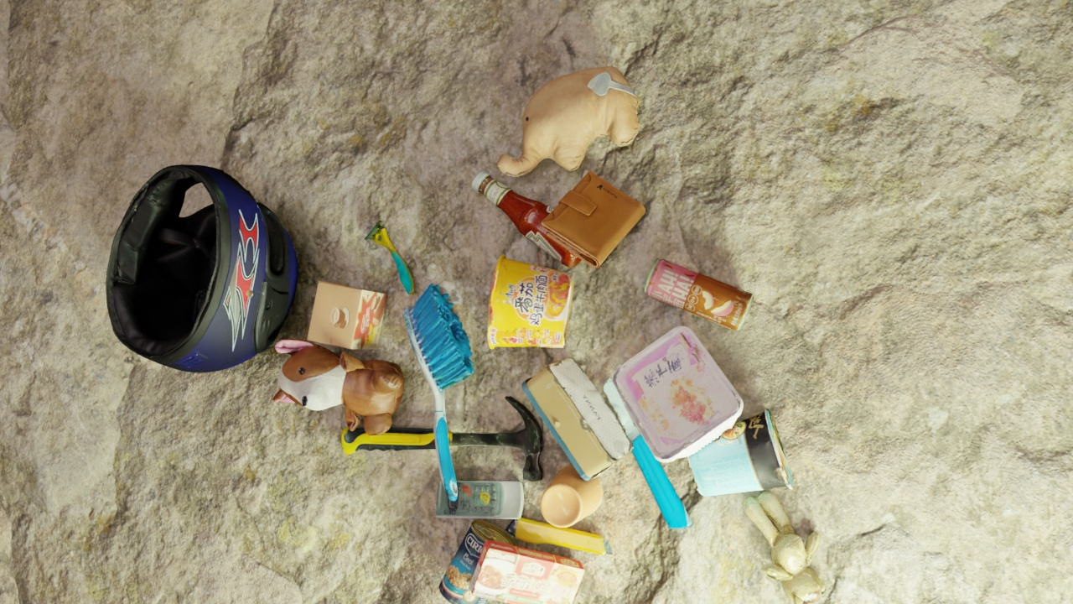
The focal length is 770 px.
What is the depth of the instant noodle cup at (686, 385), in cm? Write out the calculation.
Endpoints: (643, 349), (709, 443)
True size ≈ 15.8 cm
Size in pixels = √((709 - 643)² + (443 - 349)²) = 115 px
Depth = focal length · true size / size in pixels = 770 · 15.8 / 115 = 105.8 cm
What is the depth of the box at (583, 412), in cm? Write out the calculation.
Endpoints: (544, 368), (610, 466)
True size ≈ 17.0 cm
Size in pixels = √((610 - 544)² + (466 - 368)²) = 118 px
Depth = focal length · true size / size in pixels = 770 · 17.0 / 118 = 110.9 cm
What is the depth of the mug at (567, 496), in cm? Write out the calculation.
Endpoints: (597, 477), (567, 527)
True size ≈ 8.3 cm
Size in pixels = √((597 - 567)² + (527 - 477)²) = 58 px
Depth = focal length · true size / size in pixels = 770 · 8.3 / 58 = 110.2 cm
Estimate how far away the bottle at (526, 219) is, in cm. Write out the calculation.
Endpoints: (480, 172), (579, 262)
True size ≈ 20.3 cm
Size in pixels = √((579 - 480)² + (262 - 172)²) = 134 px
Depth = focal length · true size / size in pixels = 770 · 20.3 / 134 = 116.6 cm
